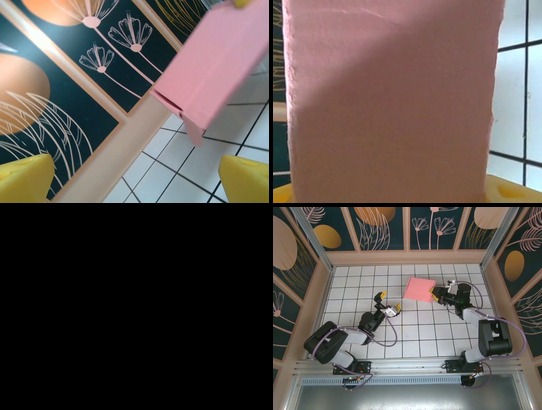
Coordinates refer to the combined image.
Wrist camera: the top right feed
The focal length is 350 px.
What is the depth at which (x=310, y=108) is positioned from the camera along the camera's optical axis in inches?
2.66

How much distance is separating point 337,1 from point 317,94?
1.8 cm

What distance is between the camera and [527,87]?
1.021ft

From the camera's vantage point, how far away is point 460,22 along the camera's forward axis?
2.65 inches

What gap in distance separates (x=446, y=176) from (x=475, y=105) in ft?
0.055

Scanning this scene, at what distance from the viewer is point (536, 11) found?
0.302 meters

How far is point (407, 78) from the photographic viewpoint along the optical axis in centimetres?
6.9

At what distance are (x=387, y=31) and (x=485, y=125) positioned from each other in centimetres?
2.8

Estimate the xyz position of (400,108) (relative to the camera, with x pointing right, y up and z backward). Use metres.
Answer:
(-0.002, -0.001, -0.070)

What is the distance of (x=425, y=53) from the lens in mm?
68

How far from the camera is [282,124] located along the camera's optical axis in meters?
0.791

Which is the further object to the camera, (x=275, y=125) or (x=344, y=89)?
(x=275, y=125)

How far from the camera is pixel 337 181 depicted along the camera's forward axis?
0.073 meters

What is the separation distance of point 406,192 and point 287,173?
0.785 meters

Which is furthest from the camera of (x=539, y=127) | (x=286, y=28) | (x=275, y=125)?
(x=275, y=125)

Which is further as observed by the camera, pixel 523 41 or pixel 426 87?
pixel 523 41

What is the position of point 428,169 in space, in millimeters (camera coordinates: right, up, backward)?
(4, -14, -76)

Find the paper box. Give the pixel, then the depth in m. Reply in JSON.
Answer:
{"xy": [392, 99], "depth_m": 0.069}
